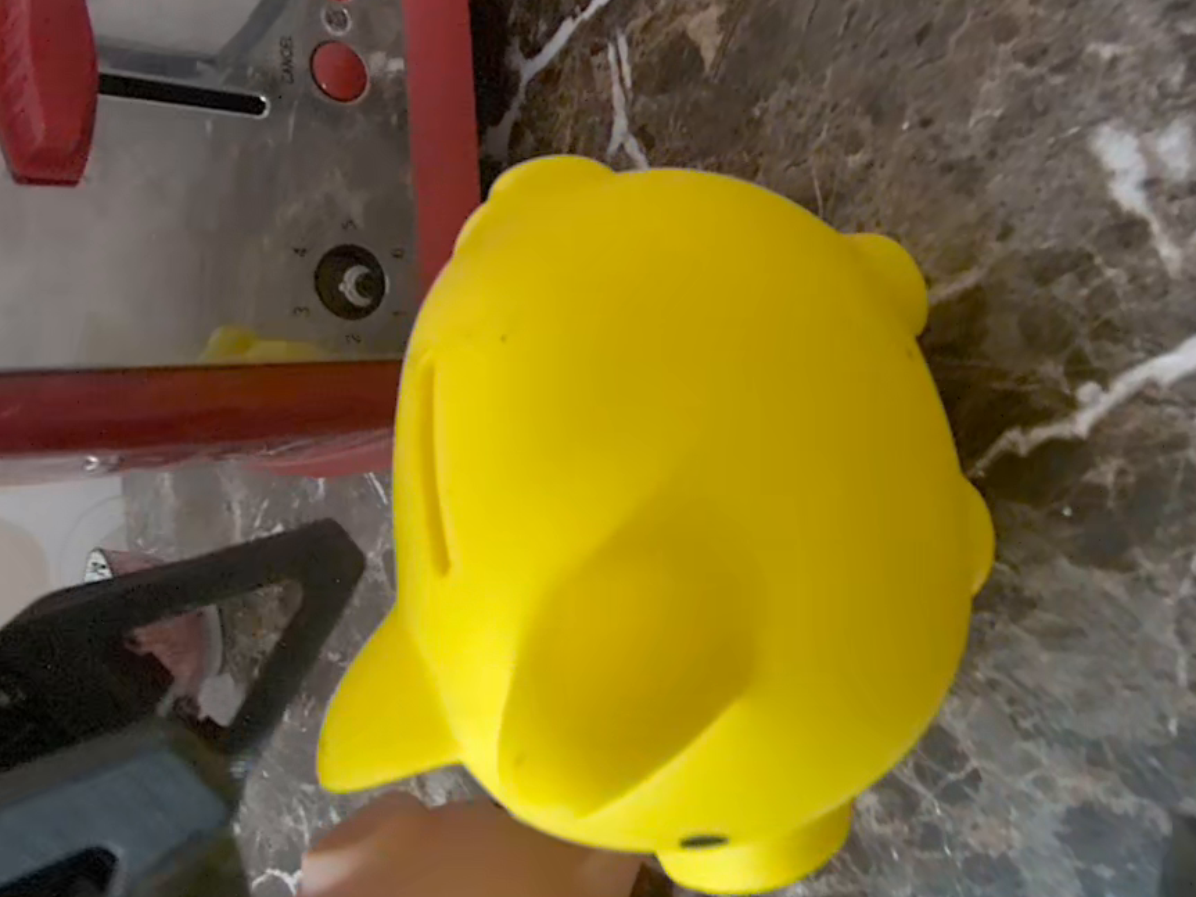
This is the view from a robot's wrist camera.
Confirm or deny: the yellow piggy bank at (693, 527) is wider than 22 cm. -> no
